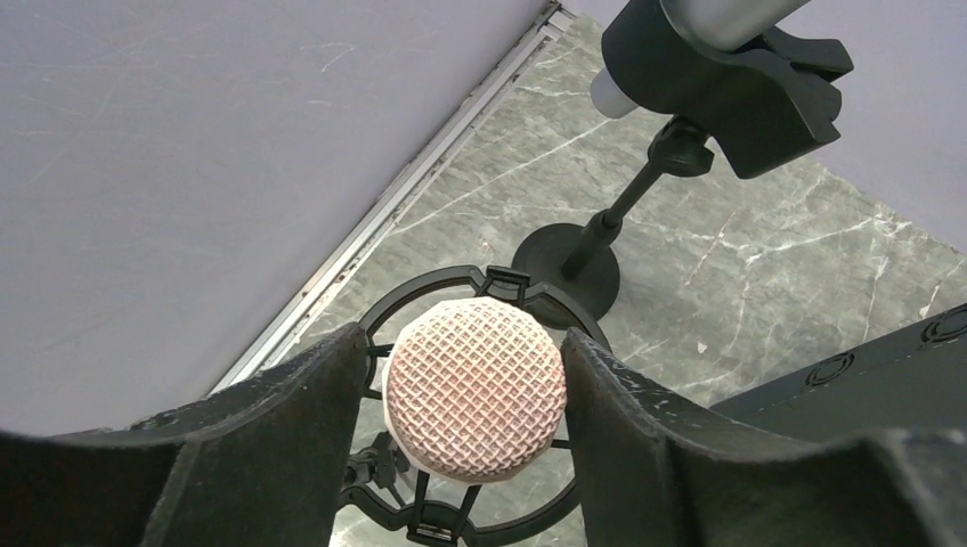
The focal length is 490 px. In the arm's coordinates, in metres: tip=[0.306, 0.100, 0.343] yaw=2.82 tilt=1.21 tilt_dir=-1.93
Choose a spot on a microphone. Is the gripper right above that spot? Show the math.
Microphone: pixel (473, 388)
Where the gripper would land: (462, 334)
Error right in the picture: about 0.001 m
Error up in the picture: about -0.019 m
Picture right, in the arm's axes = (cos(yaw), sin(yaw)) = (cos(2.82), sin(2.82)) = (-0.949, 0.316)
Picture up, in the arm's axes = (-sin(yaw), cos(yaw)) = (-0.316, -0.949)
Move = error right * picture right + error up * picture up = 0.001 * (-0.949, 0.316) + (-0.019) * (-0.316, -0.949) = (0.005, 0.018) m
Target = tip + move = (0.306, 0.100) + (0.005, 0.018) = (0.311, 0.118) m
Length of the move = sqrt(0.005^2 + 0.018^2) = 0.019 m
Lined up (within 0.02 m)? 0.019 < 0.02, so yes
